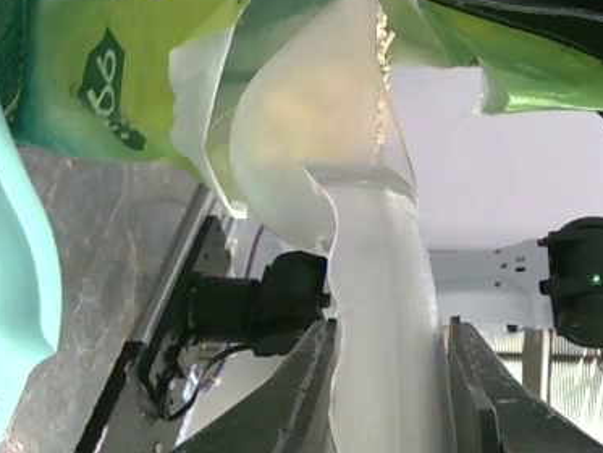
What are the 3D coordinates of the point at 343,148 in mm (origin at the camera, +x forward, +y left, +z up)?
(163, -10, 18)

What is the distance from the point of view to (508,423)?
3.33 inches

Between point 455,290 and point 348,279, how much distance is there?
45.0 centimetres

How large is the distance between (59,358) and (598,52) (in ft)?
1.296

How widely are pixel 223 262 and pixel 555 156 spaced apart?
43.7 cm

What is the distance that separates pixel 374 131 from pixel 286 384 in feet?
0.252

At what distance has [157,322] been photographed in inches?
24.72

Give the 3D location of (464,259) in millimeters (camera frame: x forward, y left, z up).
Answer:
(588, -141, -29)

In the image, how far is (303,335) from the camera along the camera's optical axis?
0.411 feet

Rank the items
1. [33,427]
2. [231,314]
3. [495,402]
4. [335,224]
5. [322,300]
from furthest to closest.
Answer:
[231,314] → [322,300] → [33,427] → [335,224] → [495,402]

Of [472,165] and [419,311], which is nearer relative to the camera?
[419,311]

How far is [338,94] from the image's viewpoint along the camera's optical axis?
16.9 cm

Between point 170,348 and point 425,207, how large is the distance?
1.476 ft

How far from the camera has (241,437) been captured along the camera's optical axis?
0.083 metres

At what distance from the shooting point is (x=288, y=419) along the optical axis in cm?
9.9

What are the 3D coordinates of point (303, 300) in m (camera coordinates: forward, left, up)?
(0.615, -0.004, -0.064)

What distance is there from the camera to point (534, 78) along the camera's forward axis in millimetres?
274

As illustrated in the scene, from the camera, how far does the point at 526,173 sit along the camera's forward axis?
0.887 meters

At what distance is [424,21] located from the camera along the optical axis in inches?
11.91

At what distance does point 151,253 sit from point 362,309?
20.16 inches

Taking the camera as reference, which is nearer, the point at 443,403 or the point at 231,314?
the point at 443,403

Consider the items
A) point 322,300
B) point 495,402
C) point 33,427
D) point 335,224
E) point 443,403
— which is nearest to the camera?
point 495,402

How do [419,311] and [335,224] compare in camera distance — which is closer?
[419,311]
